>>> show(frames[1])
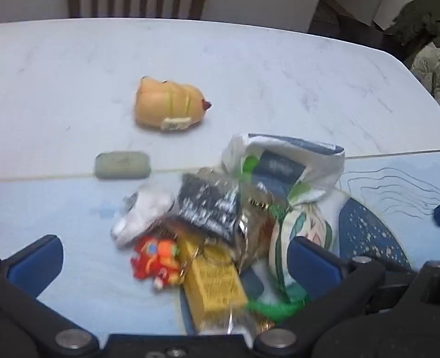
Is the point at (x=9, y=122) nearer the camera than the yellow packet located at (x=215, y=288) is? No
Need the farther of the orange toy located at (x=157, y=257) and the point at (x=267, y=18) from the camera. The point at (x=267, y=18)
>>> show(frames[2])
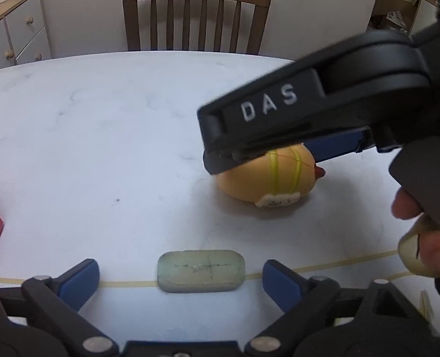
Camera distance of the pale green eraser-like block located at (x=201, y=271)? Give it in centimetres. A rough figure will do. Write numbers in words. Fourteen centimetres
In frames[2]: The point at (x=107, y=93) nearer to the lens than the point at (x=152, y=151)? No
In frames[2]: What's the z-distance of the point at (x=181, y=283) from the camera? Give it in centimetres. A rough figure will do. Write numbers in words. Fourteen centimetres
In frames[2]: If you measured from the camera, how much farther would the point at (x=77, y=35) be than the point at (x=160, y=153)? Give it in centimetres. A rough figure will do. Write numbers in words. Fifty-four centimetres
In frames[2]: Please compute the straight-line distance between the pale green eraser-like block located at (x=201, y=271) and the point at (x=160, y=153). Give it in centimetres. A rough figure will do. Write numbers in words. Eleven centimetres
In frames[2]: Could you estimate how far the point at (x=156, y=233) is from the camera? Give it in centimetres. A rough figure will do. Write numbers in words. Seventeen centimetres
